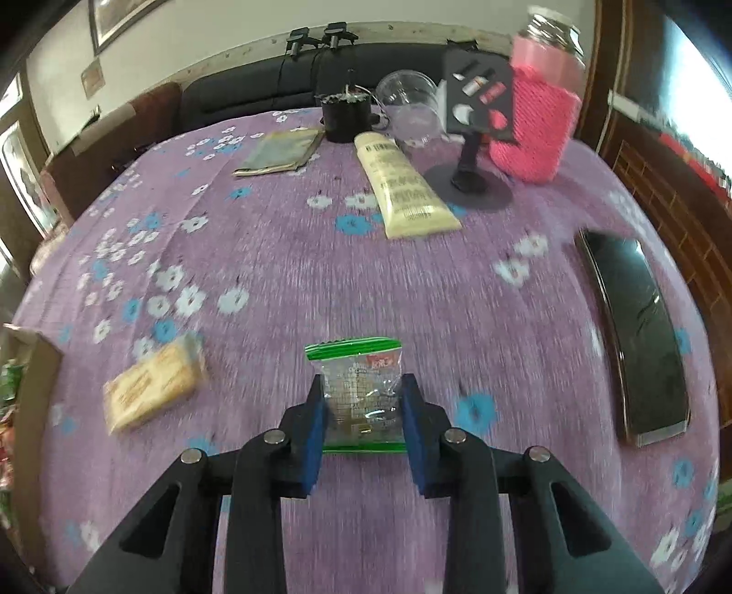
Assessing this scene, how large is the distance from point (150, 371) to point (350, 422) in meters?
0.120

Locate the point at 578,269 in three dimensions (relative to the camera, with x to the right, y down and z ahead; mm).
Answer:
(147, -27, 152)

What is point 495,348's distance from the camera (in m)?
0.132

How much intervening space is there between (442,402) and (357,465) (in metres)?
0.047

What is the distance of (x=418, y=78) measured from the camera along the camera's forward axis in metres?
0.242

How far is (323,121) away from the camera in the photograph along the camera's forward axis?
30.1 centimetres

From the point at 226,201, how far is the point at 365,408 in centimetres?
22.8

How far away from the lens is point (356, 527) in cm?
9.2

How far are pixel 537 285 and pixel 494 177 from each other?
0.139m

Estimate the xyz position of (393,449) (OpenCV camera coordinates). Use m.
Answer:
(0.012, 0.059, 0.107)

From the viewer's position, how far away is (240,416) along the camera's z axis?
12.2 cm

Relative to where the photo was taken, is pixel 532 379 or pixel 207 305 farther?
pixel 207 305

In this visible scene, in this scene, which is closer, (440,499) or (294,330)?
(440,499)

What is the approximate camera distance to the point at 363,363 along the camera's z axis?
0.116 metres

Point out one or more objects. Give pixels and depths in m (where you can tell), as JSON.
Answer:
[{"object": "clear green-edged snack packet", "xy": [354, 379]}, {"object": "tan biscuit pack", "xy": [153, 389], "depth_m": 0.120}, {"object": "cream tube", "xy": [403, 187], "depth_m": 0.192}, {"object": "tabletop", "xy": [293, 273], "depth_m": 0.170}]

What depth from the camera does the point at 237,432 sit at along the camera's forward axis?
0.386ft

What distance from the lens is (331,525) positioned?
0.093m

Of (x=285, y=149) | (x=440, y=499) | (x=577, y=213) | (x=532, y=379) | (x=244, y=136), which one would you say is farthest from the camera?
(x=244, y=136)
